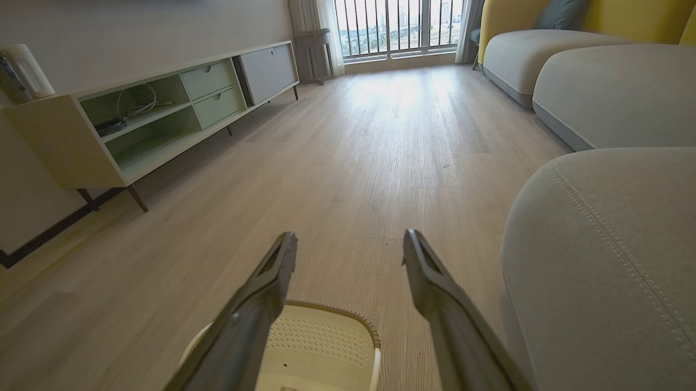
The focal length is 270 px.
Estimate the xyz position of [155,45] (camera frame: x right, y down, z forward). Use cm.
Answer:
(-115.0, -90.1, 157.8)

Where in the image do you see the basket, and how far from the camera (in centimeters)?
(326,337), 46.2 centimeters

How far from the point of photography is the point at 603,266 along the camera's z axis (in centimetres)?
27.0

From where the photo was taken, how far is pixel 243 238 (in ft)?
3.101

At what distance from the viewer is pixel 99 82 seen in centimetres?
128.9

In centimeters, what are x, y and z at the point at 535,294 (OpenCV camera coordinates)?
(27.2, 14.4, 38.4)

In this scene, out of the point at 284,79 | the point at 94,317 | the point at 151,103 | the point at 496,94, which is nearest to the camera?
the point at 94,317

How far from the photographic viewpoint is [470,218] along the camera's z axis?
85.8 centimetres

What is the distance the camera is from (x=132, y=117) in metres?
1.257

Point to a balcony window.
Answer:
(403, 27)

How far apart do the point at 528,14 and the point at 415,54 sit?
144.4 cm

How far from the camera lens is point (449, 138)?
4.573 ft

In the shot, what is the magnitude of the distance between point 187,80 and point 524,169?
5.390ft

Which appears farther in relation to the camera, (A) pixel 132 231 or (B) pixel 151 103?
(B) pixel 151 103

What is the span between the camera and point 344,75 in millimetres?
3583

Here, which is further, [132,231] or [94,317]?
[132,231]

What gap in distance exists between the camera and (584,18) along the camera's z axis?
174.4 centimetres

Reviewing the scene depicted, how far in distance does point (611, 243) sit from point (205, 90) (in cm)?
176.4

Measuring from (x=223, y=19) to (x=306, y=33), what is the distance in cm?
122.9
